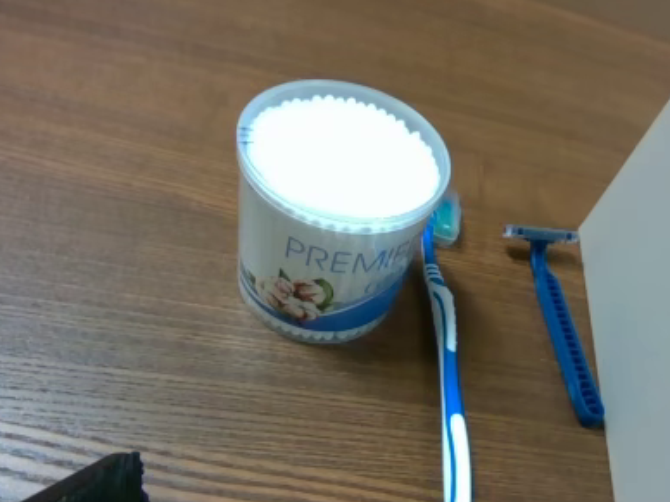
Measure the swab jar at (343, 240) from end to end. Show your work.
True size ≈ 10.8 cm
Opposite edges: (343, 83), (343, 340)
Size in pixels = 340 - 83 = 257 px
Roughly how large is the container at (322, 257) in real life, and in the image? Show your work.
True size ≈ 10.8 cm
Opposite edges: (343, 83), (343, 340)
Size in pixels = 340 - 83 = 257 px
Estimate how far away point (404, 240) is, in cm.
21.0
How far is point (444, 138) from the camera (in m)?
0.370
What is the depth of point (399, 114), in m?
0.231
